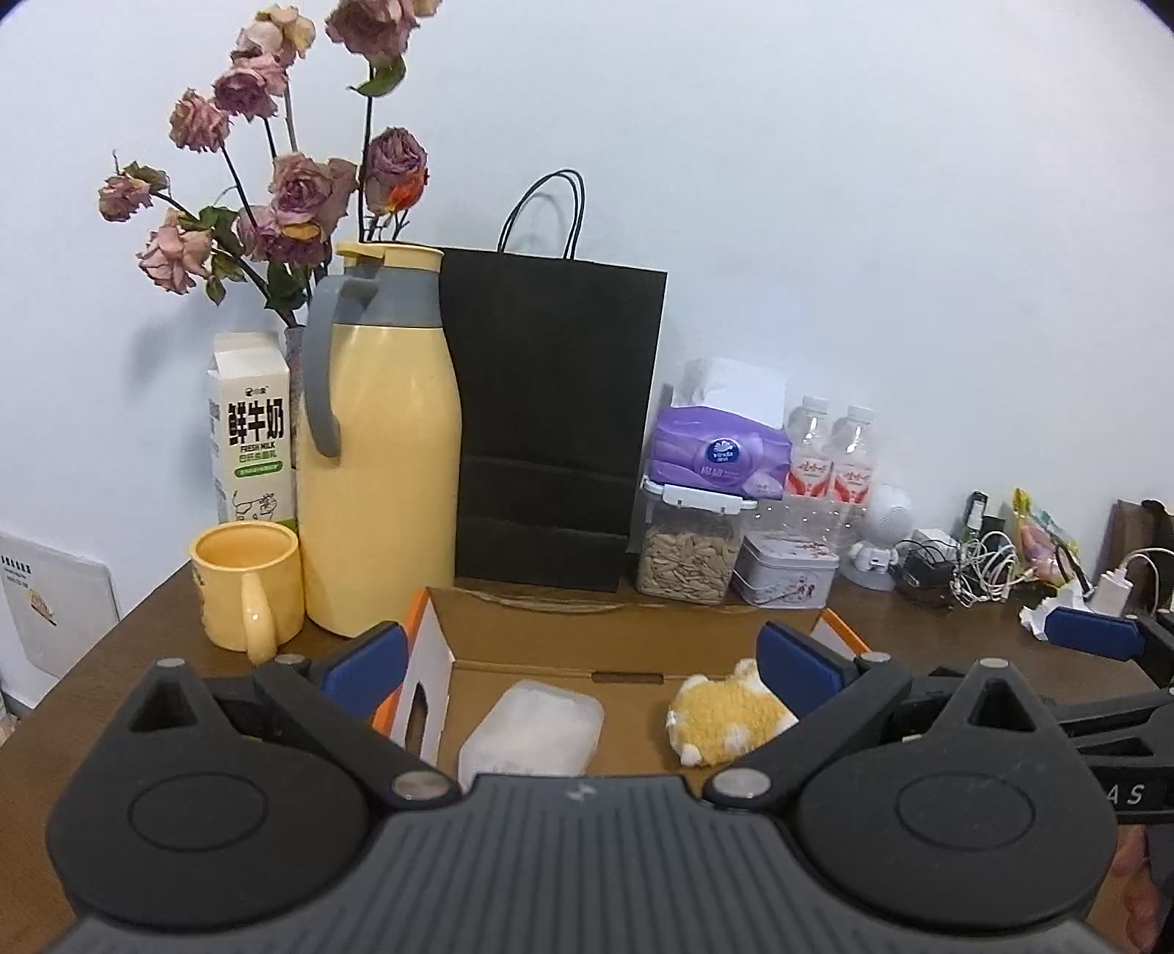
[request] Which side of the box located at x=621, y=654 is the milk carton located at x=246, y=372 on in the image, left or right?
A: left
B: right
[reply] A
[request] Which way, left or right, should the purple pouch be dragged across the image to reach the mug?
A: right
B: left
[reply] B
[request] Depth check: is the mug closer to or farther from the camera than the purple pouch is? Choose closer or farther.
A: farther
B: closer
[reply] B
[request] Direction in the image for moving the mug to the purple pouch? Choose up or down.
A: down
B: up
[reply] B
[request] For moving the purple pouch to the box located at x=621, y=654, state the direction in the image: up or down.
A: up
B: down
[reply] B
